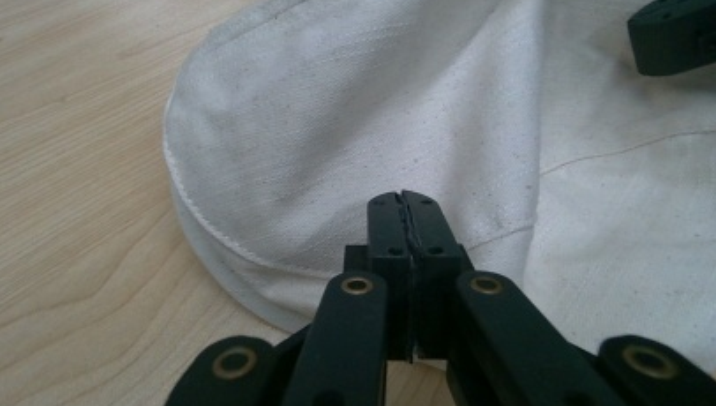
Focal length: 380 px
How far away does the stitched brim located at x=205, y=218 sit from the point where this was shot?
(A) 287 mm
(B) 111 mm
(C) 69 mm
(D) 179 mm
(B)

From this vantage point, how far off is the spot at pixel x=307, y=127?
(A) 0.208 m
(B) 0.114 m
(B)

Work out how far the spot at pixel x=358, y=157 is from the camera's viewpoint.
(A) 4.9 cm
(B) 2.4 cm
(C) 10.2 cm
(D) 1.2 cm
(C)

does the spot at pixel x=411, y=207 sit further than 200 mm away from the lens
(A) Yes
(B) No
(B)

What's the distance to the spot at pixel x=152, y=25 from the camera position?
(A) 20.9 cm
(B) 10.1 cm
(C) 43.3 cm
(A)

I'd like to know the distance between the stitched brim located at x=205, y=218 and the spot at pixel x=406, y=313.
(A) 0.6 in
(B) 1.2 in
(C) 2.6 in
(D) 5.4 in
(C)

